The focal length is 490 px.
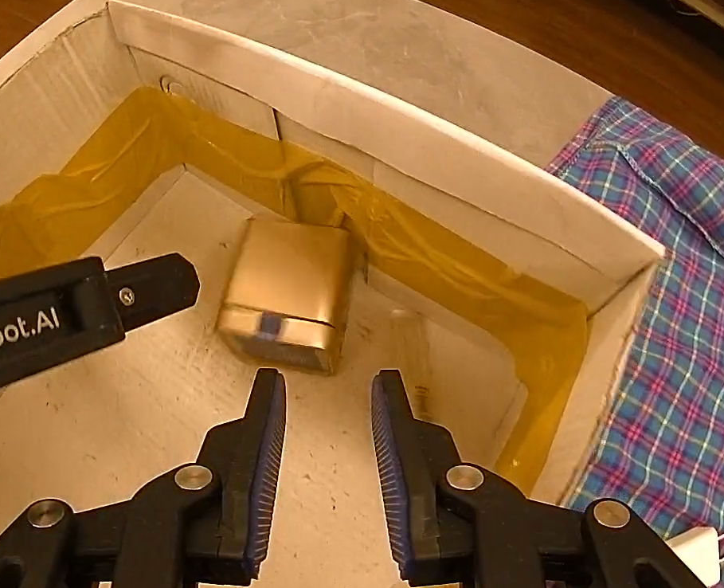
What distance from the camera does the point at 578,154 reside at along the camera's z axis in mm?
273

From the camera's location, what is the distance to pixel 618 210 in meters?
0.253

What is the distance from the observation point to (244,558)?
0.065 m

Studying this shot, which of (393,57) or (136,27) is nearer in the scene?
(136,27)

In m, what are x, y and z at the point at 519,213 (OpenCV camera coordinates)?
(0.045, -0.022, 0.135)

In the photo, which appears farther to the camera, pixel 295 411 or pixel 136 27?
pixel 295 411

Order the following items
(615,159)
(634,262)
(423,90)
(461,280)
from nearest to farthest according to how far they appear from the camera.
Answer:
(634,262) < (461,280) < (615,159) < (423,90)

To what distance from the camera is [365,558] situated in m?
0.196

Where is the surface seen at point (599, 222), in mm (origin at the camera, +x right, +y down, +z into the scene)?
(64, -18, 120)

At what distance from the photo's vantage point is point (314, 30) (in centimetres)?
32.6

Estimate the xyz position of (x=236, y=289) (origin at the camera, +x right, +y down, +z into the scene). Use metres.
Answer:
(-0.051, -0.001, 0.197)

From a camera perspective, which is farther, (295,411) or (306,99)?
(295,411)

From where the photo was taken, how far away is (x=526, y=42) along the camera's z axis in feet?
3.294

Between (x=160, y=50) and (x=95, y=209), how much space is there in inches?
3.97

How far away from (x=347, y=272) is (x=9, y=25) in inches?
67.75

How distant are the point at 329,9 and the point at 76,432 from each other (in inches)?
13.46

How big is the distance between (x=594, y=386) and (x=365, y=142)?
9.9cm

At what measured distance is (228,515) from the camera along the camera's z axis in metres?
0.072

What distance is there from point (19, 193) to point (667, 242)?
346 mm

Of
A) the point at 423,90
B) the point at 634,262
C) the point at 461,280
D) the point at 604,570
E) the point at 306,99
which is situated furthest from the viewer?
the point at 423,90

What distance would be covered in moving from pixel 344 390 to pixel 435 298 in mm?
59

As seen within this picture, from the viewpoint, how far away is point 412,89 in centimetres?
30.0

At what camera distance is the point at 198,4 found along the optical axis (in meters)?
0.349
